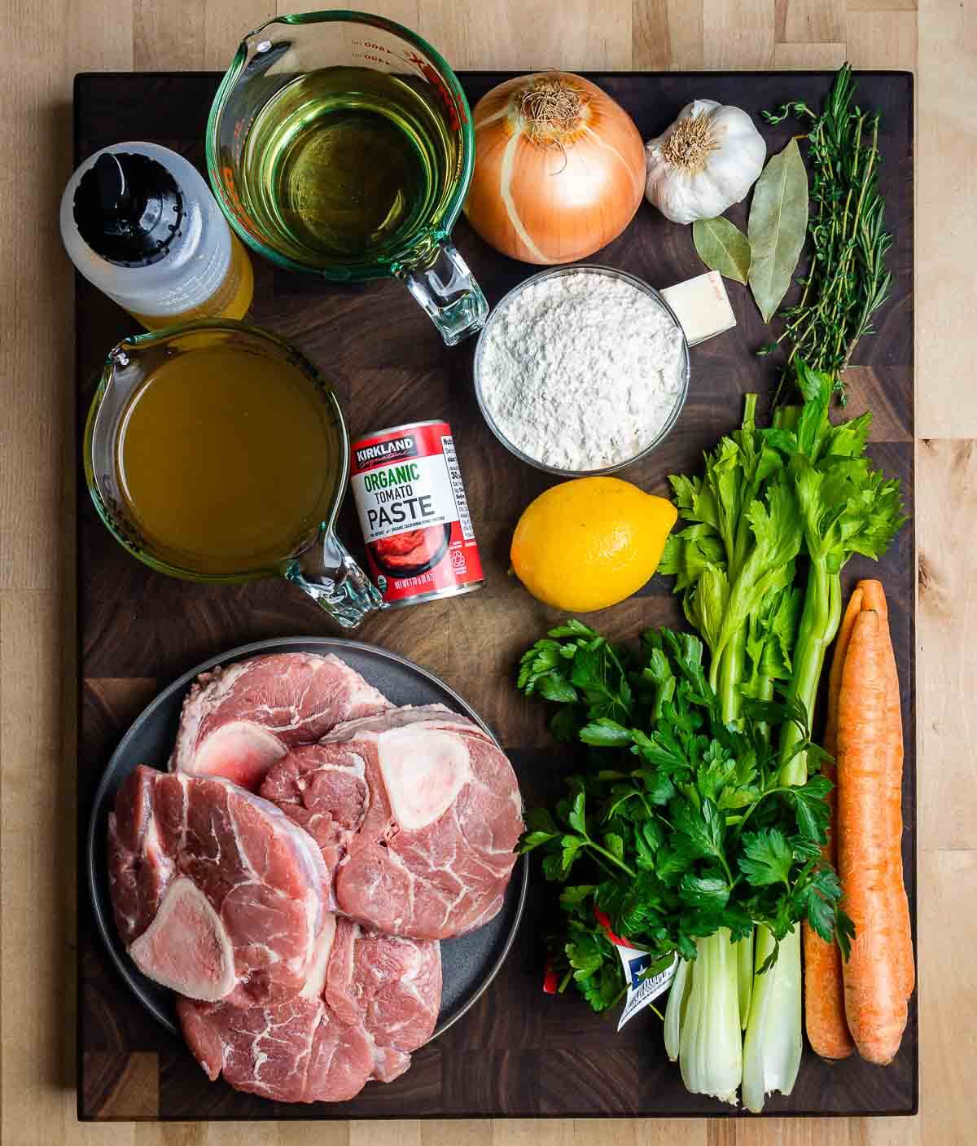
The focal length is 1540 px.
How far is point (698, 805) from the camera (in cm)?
72.5
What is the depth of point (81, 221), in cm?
67.1
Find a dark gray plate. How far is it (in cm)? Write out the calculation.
Pixel: (155, 751)
Opposite edges: (113, 754), (523, 898)
Size in pixels = sqrt((523 - 113)^2 + (898 - 754)^2) = 435 px
Actual size ≈ 21.7 cm
Distance from the camera = focal length * actual size / size in pixels = 1540 * 21.7 / 435 = 76.8 cm
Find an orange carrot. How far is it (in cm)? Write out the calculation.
Pixel: (817, 950)
Opposite edges: (824, 1056), (858, 589)
Size in pixels = sqrt((858 - 824)^2 + (1056 - 589)^2) = 468 px
Actual size ≈ 23.7 cm
Distance from the camera = focal length * actual size / size in pixels = 1540 * 23.7 / 468 = 78.0 cm
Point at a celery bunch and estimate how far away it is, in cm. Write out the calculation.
Pixel: (768, 645)
Opposite edges: (746, 1104), (797, 359)
Size in pixels = sqrt((797 - 746)^2 + (1104 - 359)^2) = 747 px
Actual size ≈ 37.1 cm
Distance from the camera = focal length * actual size / size in pixels = 1540 * 37.1 / 747 = 76.5 cm
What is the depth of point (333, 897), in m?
0.740
